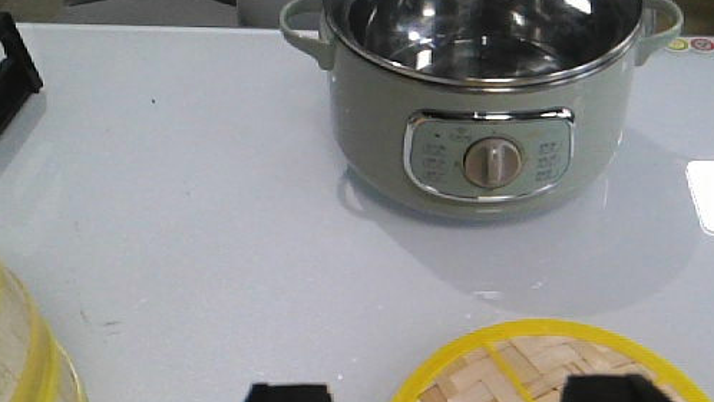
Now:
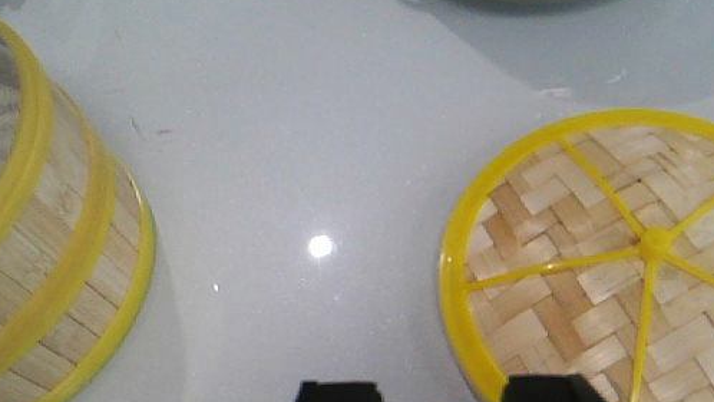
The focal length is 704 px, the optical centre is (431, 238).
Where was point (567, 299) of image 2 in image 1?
out of view
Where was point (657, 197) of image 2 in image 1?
out of view
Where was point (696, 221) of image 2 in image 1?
out of view
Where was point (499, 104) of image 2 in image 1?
[432, 307]
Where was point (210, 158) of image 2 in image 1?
[153, 350]
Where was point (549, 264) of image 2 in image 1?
out of view
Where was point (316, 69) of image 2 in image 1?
[264, 267]
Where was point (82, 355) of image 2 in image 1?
out of view
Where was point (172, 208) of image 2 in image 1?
[110, 400]
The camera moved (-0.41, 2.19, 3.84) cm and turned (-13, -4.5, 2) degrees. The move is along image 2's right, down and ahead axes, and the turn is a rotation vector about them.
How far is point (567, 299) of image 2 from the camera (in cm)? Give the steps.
Match in image 1: out of view, so can't triangulate
Estimated depth: about 36.4 cm
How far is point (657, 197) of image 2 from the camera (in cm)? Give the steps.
Match in image 1: out of view, so can't triangulate
Estimated depth: about 38.4 cm
